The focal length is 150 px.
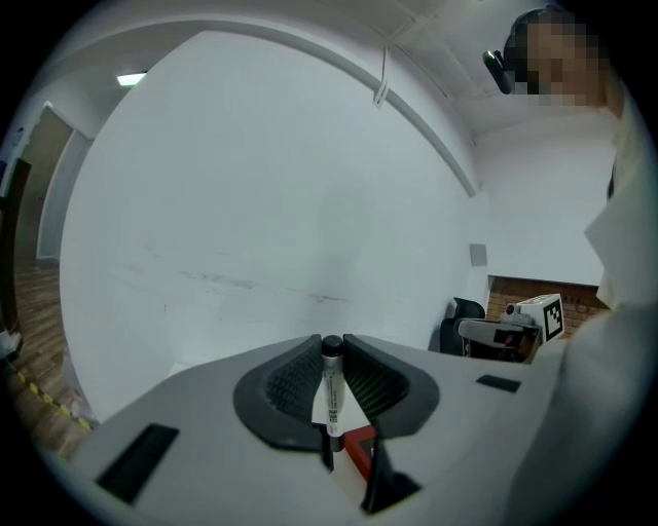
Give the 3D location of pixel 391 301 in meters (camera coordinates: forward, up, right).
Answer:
(0.458, -0.123, 0.189)

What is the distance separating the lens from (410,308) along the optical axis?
508 millimetres

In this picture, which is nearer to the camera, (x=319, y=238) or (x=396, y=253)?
(x=319, y=238)

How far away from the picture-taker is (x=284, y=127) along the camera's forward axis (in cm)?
28.7

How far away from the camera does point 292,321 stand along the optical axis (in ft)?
1.082

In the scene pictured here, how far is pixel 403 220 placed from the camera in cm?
46.3

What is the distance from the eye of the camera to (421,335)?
56.1 cm

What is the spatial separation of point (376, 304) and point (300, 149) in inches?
17.80

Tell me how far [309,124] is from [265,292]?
41.6 centimetres

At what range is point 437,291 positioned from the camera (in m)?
0.591

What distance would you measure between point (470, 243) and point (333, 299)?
3.172ft

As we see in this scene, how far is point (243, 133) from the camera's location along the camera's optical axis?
0.825ft

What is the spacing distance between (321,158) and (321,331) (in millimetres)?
421

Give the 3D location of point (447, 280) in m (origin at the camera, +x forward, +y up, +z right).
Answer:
(0.632, -0.089, 0.555)

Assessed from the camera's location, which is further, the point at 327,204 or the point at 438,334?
the point at 438,334

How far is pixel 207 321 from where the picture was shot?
0.824 feet

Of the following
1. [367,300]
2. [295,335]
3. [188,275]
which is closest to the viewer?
[188,275]
